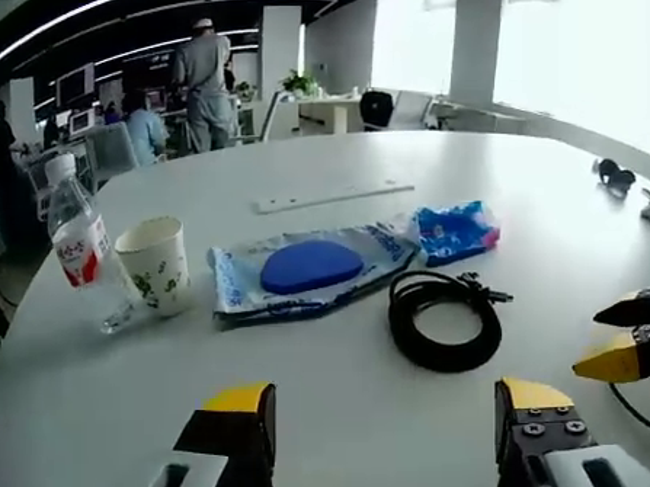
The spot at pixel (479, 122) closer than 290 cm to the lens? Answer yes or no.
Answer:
yes
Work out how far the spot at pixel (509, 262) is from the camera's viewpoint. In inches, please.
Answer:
13.3 in
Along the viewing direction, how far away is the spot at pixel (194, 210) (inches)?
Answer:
20.3 in
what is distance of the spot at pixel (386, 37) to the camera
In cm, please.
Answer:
367.2 cm
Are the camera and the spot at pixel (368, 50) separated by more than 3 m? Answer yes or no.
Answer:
yes
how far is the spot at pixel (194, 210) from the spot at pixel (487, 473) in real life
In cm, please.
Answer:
54.6 cm
